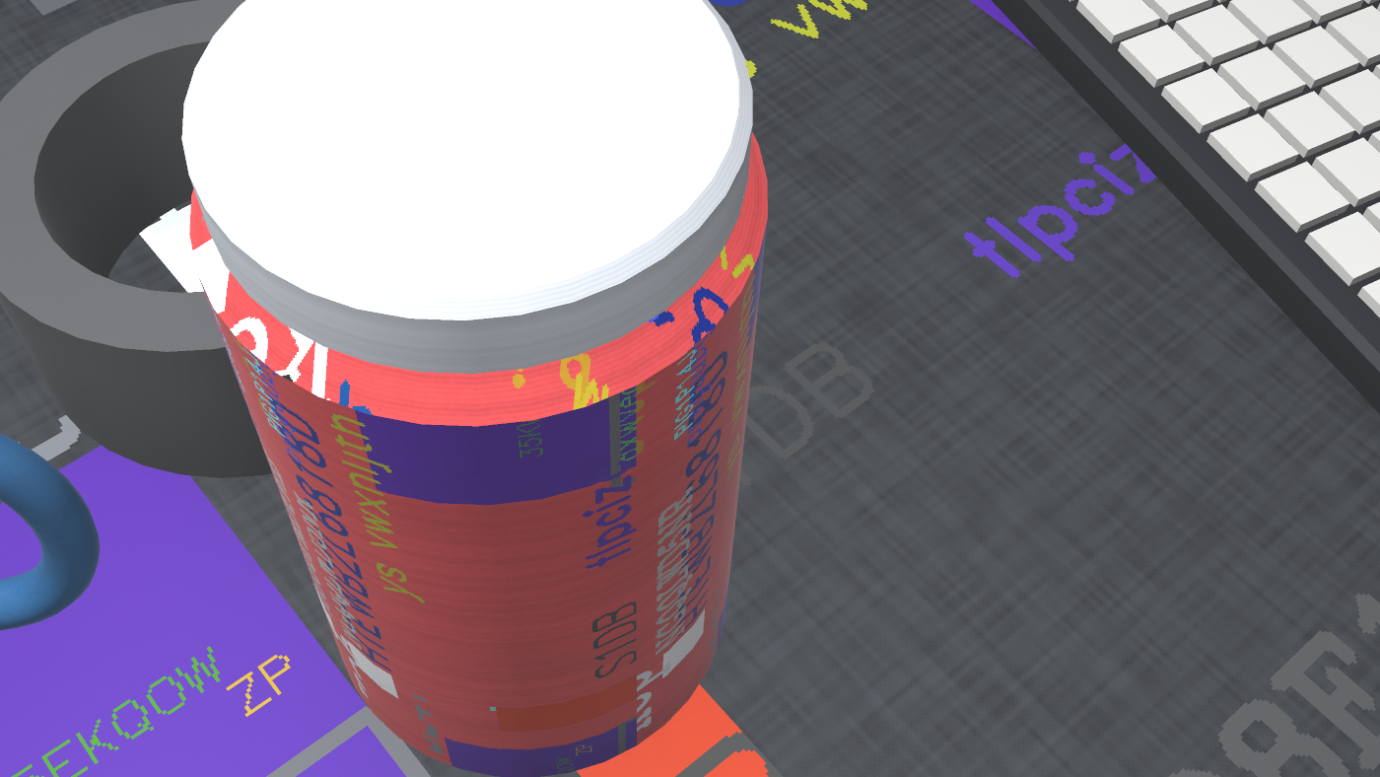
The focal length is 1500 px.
Q1. The spot at (1295, 25) vs the jar located at (493, 345), which is nearer the lens?
A1. jar located at (493, 345)

Q2. What is the distance between the camera and the spot at (769, 239) (millimetres)? Digits only.
A2. 386

Q3. Relative to the camera, is the spot at (268, 23) nearer than the spot at (1258, 265)?
A3. Yes.

Q4. The spot at (259, 400) or the spot at (69, 485): which one is nearer the camera?
A4. spot at (259, 400)

